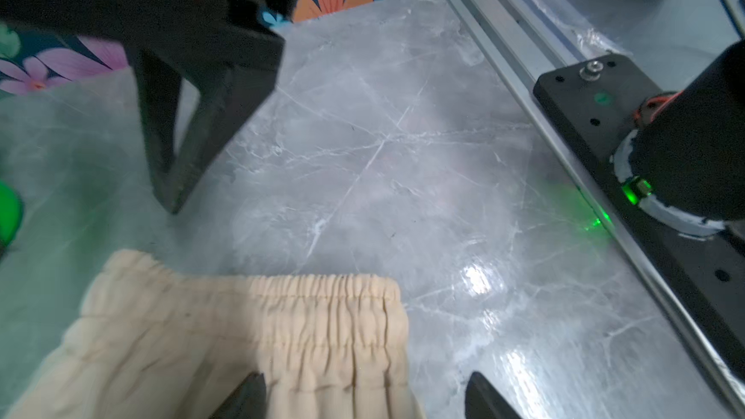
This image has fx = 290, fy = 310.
**left/right distance from the fingertips to the beige shorts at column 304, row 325**
0.025 m to the left, more or less.

**From the fingertips, how far forward (along the gripper axis) is the beige shorts?**
0.032 m forward.

